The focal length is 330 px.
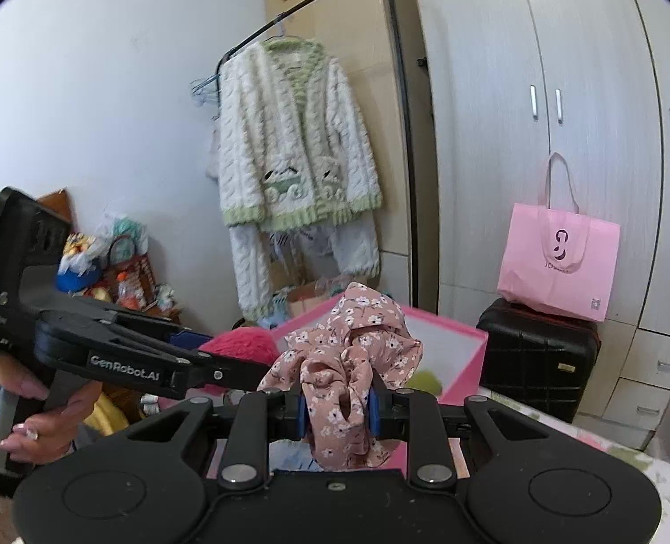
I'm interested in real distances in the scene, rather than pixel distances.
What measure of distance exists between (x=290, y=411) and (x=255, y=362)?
0.290 feet

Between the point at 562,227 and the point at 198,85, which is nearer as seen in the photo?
the point at 562,227

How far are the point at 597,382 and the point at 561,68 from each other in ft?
3.172

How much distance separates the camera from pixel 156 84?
44.64 inches

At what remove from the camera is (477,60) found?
2.465ft

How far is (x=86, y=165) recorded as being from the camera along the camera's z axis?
1.030 meters

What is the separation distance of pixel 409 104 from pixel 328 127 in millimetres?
385

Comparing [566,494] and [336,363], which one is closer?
[566,494]

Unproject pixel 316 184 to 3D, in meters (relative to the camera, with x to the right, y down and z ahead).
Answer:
(-0.059, -0.285, 1.049)

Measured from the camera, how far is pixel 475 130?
84.3 cm

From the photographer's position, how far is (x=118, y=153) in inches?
43.91

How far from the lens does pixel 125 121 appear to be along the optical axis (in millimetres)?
1096

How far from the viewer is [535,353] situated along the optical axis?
701mm

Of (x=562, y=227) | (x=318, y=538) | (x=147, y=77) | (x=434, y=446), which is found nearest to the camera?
(x=318, y=538)

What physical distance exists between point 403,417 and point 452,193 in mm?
977

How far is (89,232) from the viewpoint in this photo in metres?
1.103

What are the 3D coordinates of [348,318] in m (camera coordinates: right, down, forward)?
(0.006, 0.020, 0.143)

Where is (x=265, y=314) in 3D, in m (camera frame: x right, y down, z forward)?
(-0.239, 0.142, 1.107)

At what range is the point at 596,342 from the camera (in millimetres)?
637

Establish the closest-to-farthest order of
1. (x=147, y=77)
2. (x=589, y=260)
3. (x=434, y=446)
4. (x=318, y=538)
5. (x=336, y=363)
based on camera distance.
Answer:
(x=318, y=538), (x=434, y=446), (x=336, y=363), (x=589, y=260), (x=147, y=77)

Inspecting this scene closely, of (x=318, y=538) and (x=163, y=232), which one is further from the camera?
(x=163, y=232)

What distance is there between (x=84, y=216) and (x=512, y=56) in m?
1.617

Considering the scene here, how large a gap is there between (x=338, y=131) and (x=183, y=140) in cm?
74.2
